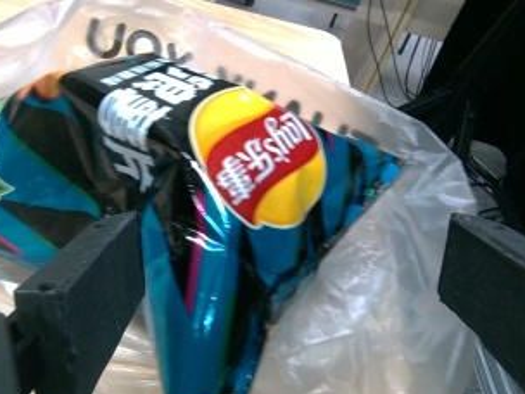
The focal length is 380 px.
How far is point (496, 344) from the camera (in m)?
0.08
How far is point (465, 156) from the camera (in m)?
1.21
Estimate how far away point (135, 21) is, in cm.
26.3
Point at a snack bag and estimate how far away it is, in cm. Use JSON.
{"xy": [130, 133], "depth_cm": 12.4}
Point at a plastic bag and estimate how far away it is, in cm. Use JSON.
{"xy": [366, 349], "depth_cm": 19.6}
